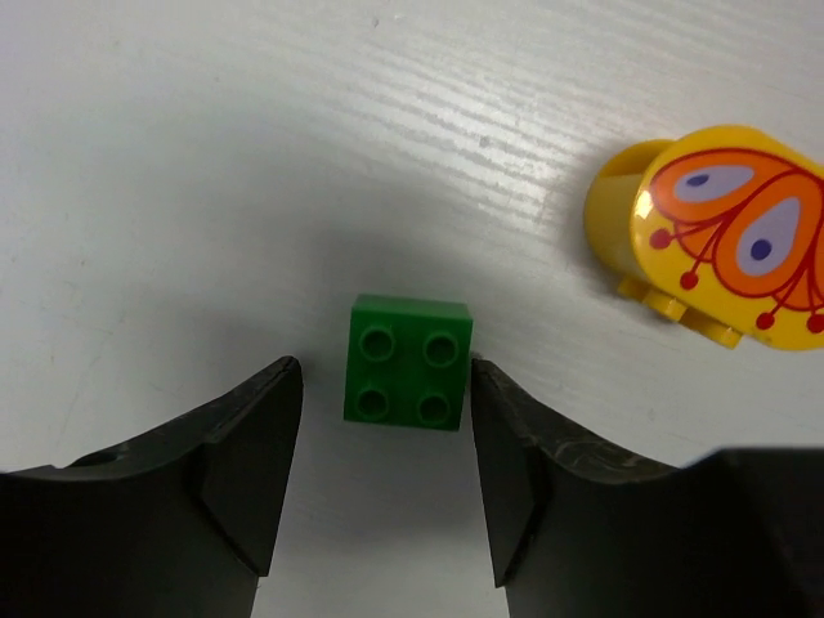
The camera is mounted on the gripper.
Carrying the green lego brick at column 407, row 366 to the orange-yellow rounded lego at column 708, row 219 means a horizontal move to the right in the frame.
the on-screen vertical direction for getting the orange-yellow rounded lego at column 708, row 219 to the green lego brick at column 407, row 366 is down
